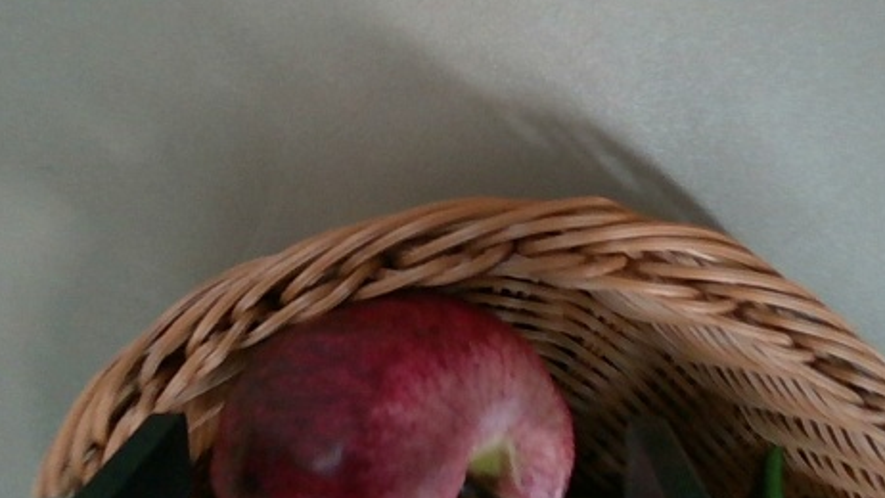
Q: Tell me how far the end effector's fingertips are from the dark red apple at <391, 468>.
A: Estimated at 26mm.
